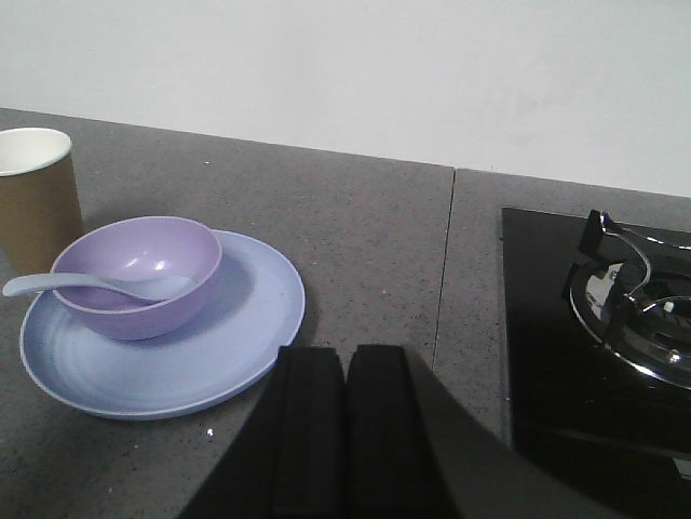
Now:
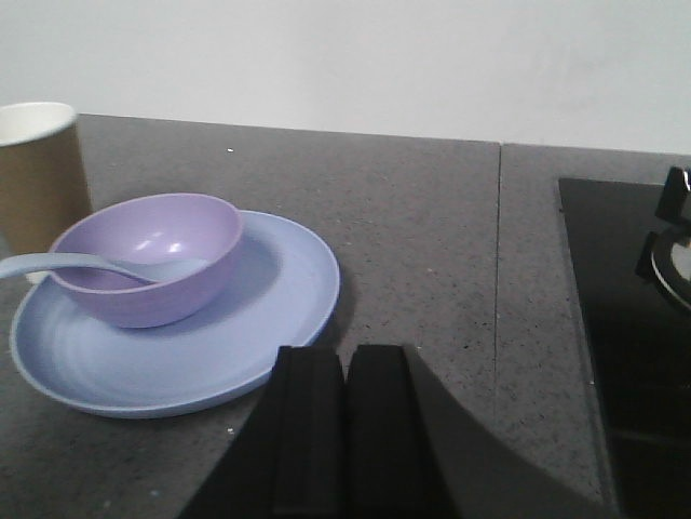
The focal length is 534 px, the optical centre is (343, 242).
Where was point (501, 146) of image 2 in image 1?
[455, 171]
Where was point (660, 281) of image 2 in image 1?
[574, 311]
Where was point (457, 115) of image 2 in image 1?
[417, 141]
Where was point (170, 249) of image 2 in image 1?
[155, 266]
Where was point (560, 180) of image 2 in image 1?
[504, 209]
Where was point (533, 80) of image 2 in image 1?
[486, 116]
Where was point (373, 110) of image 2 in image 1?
[342, 131]
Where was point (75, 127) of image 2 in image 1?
[70, 154]
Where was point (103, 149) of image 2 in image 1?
[85, 155]
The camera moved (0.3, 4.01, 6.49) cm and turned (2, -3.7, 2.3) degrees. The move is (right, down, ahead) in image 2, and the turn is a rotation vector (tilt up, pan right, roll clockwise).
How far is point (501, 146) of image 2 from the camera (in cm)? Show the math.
Same point in image 1: (455, 171)
Lens distortion: small
Corrected for the turn = (455, 171) rotated by (-2, 3.7, -2.3) degrees = (488, 184)
Shift in y = 184 − 146 = 38 px
Pixels from centre = 184 − 242 = -58 px
Depth = (focal length × move down − pixels from centre × move ahead) / shift = (534 × 4.01 − (-58) × 6.49) / 38 = (2141.34 − (-376.42)) / 38 = 2517.76 / 38 = 66.3 cm
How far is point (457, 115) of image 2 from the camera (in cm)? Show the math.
Same point in image 1: (417, 141)
Lens distortion: small
Corrected for the turn = (417, 141) rotated by (-2, 3.7, -2.3) degrees = (448, 156)
Shift in y = 156 − 115 = 41 px
Pixels from centre = 156 − 242 = -86 px
Depth = (focal length × move down − pixels from centre × move ahead) / shift = (534 × 4.01 − (-86) × 6.49) / 41 = (2141.34 − (-558.14)) / 41 = 2699.48 / 41 = 65.8 cm
